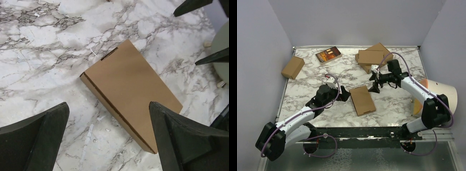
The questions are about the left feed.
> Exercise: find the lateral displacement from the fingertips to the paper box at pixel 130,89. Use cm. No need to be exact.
Should be 4 cm right.
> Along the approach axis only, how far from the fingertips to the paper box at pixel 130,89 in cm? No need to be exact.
9 cm from the fingertips.
